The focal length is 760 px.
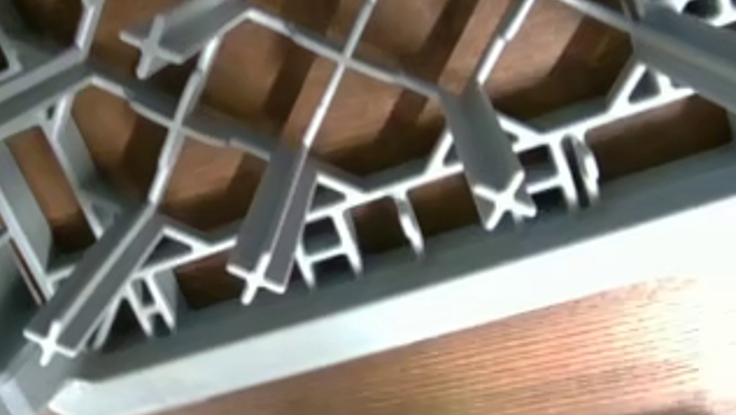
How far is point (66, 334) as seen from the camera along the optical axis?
20.5 cm

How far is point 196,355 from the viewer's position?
0.805 feet

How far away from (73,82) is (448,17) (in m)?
0.114

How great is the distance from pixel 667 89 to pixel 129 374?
0.188 m

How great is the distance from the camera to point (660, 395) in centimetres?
27.3

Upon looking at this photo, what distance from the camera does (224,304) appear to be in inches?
10.26

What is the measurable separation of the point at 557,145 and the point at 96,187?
150 mm

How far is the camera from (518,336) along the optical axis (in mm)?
268

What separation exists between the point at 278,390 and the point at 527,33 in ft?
0.499

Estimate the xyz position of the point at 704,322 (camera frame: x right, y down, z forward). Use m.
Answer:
(0.106, 0.037, 0.263)

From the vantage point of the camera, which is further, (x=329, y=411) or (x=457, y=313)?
(x=329, y=411)

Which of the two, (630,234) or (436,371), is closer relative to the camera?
(630,234)

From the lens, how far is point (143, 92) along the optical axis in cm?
23.6

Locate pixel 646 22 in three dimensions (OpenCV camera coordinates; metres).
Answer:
(0.074, -0.050, 0.217)

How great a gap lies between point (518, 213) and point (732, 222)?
5.6 centimetres

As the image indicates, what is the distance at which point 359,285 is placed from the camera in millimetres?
245

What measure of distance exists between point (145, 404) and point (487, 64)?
0.158m

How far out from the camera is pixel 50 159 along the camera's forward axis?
0.822 ft

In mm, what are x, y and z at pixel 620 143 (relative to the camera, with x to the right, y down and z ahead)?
(74, -19, 241)

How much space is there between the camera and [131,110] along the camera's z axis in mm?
244
